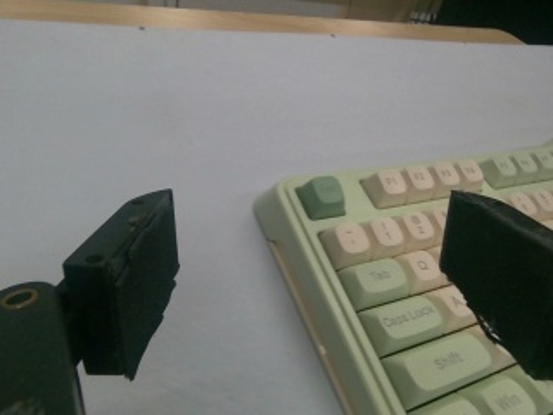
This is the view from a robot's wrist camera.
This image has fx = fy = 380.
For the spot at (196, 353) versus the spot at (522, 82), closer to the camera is the spot at (196, 353).
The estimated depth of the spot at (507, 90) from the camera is 40.2 centimeters.
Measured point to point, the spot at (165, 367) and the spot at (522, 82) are 47.9 centimeters apart.
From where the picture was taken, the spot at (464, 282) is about 9.2 centimeters away.
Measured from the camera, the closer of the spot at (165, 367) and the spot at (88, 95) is the spot at (165, 367).
